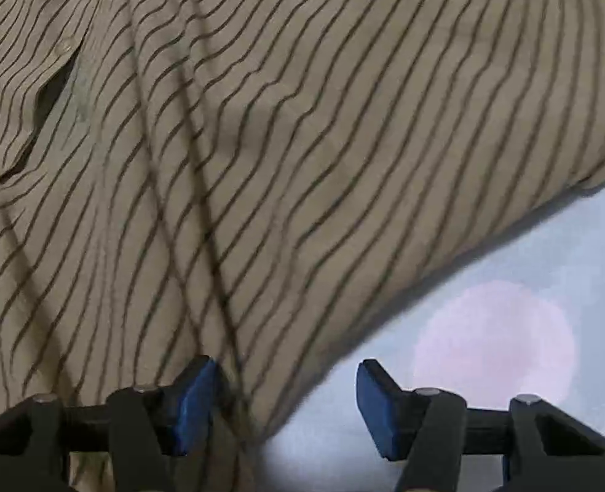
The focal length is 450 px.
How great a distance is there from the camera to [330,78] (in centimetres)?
17.5

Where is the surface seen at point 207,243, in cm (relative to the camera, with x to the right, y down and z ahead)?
(-3.2, -0.1, 14.4)

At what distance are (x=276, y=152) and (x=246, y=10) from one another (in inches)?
3.36

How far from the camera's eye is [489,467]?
0.136 meters

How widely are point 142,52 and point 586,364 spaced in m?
0.231

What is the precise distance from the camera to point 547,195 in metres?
0.155

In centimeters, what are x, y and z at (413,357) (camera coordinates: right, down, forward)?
(4.3, 4.3, 16.3)

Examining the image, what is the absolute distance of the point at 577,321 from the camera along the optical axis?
0.511 ft

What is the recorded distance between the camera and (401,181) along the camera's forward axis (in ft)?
0.530

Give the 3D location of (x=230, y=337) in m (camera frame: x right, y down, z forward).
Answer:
(-0.023, 0.030, 0.139)

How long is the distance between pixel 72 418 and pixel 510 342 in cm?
15.4

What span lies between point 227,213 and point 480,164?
97 millimetres

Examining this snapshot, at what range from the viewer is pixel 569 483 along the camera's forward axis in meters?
0.050

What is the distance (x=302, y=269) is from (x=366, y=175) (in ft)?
0.147

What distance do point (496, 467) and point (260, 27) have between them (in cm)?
21.2

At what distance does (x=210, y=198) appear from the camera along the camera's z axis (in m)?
0.162

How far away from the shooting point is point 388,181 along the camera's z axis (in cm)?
16.3

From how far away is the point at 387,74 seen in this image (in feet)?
0.575
